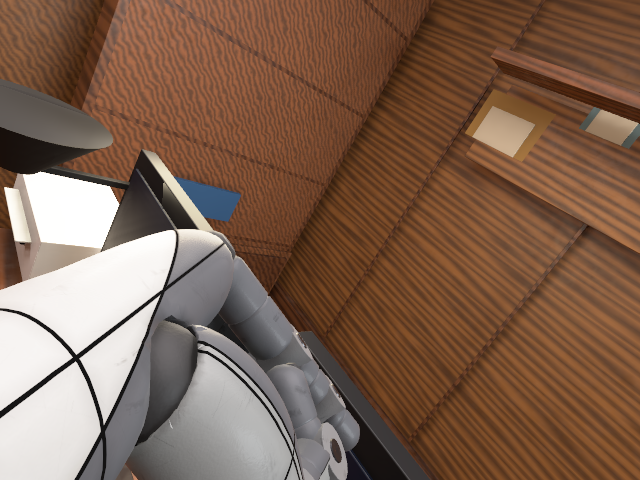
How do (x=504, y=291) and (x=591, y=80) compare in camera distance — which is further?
(x=504, y=291)

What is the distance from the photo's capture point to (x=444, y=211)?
2285 mm

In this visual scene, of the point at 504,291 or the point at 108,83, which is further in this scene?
the point at 504,291

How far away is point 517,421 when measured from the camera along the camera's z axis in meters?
1.908

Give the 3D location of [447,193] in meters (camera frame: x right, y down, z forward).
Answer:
(0.710, -0.259, 2.286)

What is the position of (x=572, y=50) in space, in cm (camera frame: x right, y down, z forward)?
(120.0, -90.0, 195.1)

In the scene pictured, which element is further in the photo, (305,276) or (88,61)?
(305,276)

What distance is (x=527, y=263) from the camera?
1.965 meters

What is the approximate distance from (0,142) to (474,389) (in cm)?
211.1

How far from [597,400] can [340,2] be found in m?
2.164

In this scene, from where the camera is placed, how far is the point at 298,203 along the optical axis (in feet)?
8.835

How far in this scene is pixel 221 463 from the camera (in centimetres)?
7.9

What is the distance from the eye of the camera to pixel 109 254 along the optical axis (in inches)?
3.66

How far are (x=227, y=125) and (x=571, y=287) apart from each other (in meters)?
1.793

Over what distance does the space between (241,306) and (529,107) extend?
2.180 m

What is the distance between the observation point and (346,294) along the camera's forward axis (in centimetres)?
267.0

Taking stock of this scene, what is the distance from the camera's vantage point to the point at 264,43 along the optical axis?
6.386 ft

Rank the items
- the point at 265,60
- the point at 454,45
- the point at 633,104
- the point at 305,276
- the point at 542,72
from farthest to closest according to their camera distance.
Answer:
the point at 305,276 → the point at 454,45 → the point at 265,60 → the point at 542,72 → the point at 633,104

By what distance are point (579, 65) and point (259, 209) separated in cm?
181.1

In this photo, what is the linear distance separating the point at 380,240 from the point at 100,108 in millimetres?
1632

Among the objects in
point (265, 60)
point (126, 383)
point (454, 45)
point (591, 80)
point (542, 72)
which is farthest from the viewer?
point (454, 45)

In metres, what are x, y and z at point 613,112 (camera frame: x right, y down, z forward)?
(1.140, -0.495, 1.594)

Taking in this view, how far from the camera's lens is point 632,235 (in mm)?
1627
